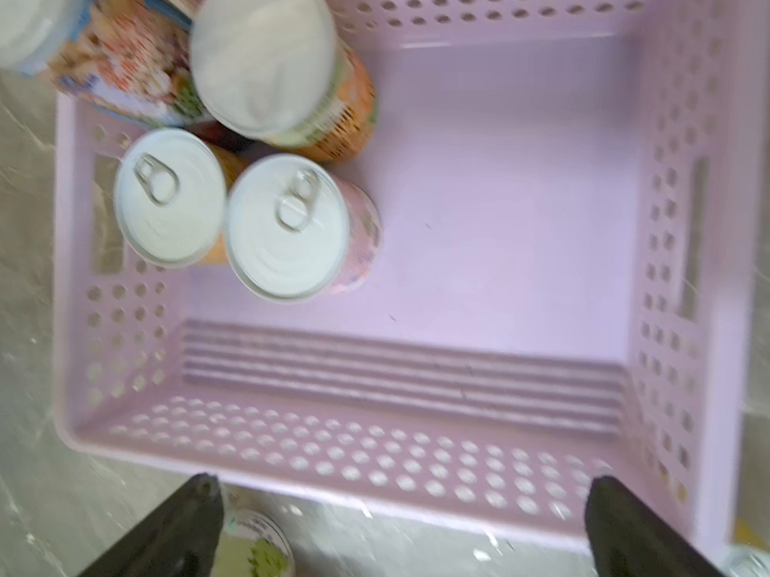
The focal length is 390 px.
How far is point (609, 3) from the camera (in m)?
0.211
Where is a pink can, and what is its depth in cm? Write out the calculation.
Pixel: (301, 219)
Endpoints: (271, 299), (325, 171)
Apparent span = √((325 - 271)² + (299 - 171)²) = 139 px
Actual span ≈ 7.3 cm
Depth = focal length × actual span / apparent span = 390 × 7.3 / 139 = 20.5 cm
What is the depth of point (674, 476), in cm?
17.5
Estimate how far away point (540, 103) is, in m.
0.243
